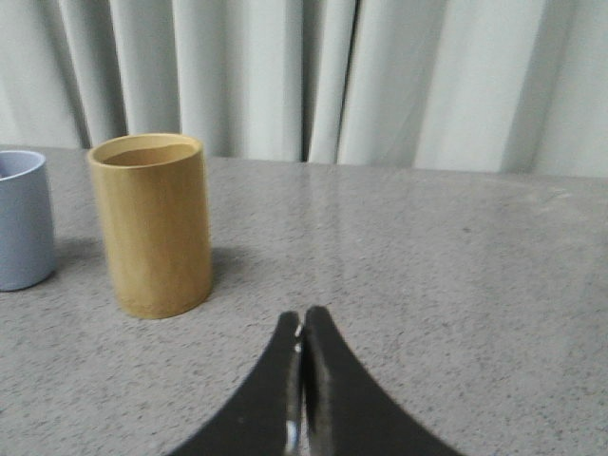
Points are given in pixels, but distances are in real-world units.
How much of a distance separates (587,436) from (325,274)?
22.8 cm

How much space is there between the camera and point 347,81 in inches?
25.97

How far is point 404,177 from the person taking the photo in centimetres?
65.3

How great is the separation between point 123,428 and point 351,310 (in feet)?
0.62

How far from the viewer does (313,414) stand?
0.09 meters

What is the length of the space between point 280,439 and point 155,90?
726 millimetres

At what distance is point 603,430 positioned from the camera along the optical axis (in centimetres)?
28.4

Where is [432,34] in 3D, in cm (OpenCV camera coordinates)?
(17.8, -24.6, 63.6)

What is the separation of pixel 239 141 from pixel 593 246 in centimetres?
49.4

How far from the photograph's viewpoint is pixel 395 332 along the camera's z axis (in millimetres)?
363

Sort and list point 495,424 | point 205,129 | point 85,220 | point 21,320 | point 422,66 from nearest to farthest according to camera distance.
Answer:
point 495,424
point 21,320
point 85,220
point 422,66
point 205,129

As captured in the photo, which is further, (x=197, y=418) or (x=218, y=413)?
(x=197, y=418)

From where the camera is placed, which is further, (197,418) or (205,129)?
(205,129)

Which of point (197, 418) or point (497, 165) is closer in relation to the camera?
point (197, 418)

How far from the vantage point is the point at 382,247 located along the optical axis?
18.86 inches

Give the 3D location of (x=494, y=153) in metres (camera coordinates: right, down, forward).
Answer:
(0.274, -0.090, 0.668)

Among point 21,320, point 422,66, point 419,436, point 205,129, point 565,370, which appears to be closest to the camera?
point 419,436

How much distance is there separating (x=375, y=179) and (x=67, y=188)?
406 mm

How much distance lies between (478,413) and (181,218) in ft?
0.78

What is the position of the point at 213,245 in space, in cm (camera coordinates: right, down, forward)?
(-9.0, 2.9, 47.8)

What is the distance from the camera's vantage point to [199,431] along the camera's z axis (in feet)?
0.22

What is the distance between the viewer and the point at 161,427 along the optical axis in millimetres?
284

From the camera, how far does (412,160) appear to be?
72.2 centimetres
